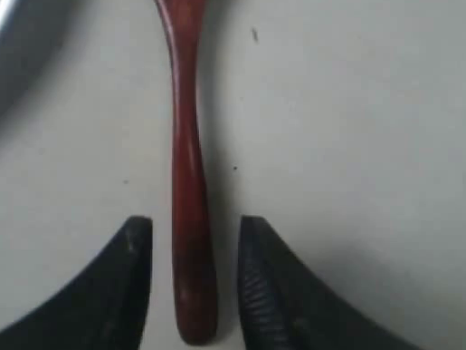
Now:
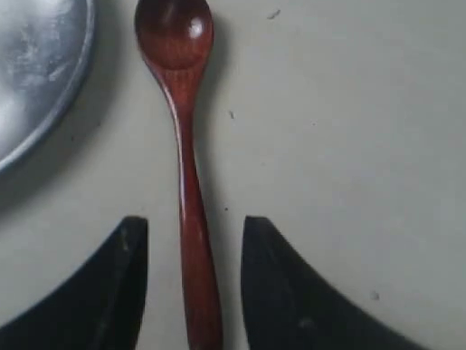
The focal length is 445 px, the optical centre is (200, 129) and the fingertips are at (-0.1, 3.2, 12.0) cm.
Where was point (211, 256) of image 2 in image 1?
[209, 235]
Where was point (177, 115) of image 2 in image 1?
[176, 44]
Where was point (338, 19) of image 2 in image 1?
out of view
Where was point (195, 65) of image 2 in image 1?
out of view
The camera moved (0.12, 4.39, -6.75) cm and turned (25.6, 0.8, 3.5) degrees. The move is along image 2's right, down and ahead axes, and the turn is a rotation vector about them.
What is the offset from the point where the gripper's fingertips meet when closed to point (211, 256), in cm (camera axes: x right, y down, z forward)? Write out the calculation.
In image 1: (209, 235)
Lens distortion: small
Without the rotation = (209, 235) rotated by (-25.6, -0.8, -3.5) degrees = (219, 488)
Parallax in y = 488 - 256 = 232 px
Pixels from centre = 488 - 129 = 359 px
Depth = (focal length * move down - pixels from centre * move ahead) / parallax = (445 * 4.39 - 359 * (-6.75)) / 232 = (1953.55 - (-2423.25)) / 232 = 4376.8 / 232 = 18.9 cm
Right of the camera = (x - centre x) * depth / focal length = (211 - 200) * 18.9 / 445 = 0.5 cm
Down from the camera = (y - centre y) * depth / focal length = (256 - 129) * 18.9 / 445 = 5.4 cm
Offset = (right, down, depth) - fingertips = (0.5, 5.4, 18.9) - (-0.1, 3.2, 12.0) = (0.6, 2.2, 6.9) cm
Between the fingers? no
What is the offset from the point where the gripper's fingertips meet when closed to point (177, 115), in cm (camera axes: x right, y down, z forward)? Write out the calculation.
In image 1: (176, 44)
Lens distortion: small
Without the rotation = (176, 44) rotated by (-25.6, -0.8, -3.5) degrees = (170, 248)
Parallax in y = 248 - 115 = 133 px
Pixels from centre = 248 - 129 = 119 px
Depth = (focal length * move down - pixels from centre * move ahead) / parallax = (445 * 4.39 - 119 * (-6.75)) / 133 = (1953.55 - (-803.25)) / 133 = 2756.8 / 133 = 20.7 cm
Right of the camera = (x - centre x) * depth / focal length = (177 - 200) * 20.7 / 445 = -1.1 cm
Down from the camera = (y - centre y) * depth / focal length = (115 - 129) * 20.7 / 445 = -0.7 cm
Offset = (right, down, depth) - fingertips = (-1.1, -0.7, 20.7) - (-0.1, 3.2, 12.0) = (-1.0, -3.9, 8.7) cm
Between the fingers? no
